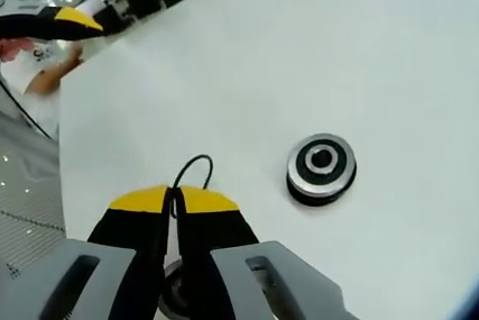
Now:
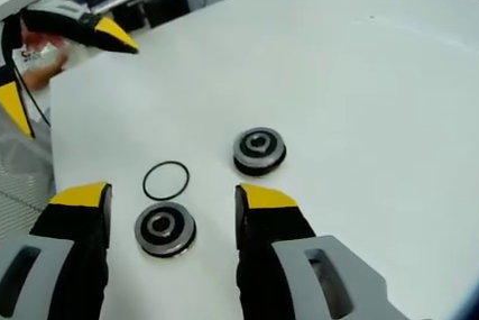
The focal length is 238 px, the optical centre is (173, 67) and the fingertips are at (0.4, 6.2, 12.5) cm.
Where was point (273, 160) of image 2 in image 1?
[341, 184]
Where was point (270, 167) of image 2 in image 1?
[336, 195]
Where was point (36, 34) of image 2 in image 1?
[6, 40]
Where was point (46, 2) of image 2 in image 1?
[8, 6]
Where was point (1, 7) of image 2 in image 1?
out of view
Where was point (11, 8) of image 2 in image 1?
out of view
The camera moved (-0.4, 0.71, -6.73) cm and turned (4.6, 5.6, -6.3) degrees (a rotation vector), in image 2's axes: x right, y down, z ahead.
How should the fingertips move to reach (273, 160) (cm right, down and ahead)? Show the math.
In image 1: (341, 184)
Lens distortion: too large to triangulate
Depth: about 16.0 cm
Right of the camera: about 7.6 cm
Down from the camera: about 7.0 cm
From the fingertips = (right, down, depth) - fingertips = (7.6, 7.0, 16.0) - (0.4, 6.2, 12.5) = (7.2, 0.8, 3.5) cm
Between the fingers? no
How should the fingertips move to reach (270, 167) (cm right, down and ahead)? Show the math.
In image 1: (336, 195)
Lens distortion: too large to triangulate
Depth: about 16.2 cm
Right of the camera: about 7.6 cm
Down from the camera: about 7.8 cm
From the fingertips = (right, down, depth) - fingertips = (7.6, 7.8, 16.2) - (0.4, 6.2, 12.5) = (7.2, 1.6, 3.7) cm
Between the fingers? no
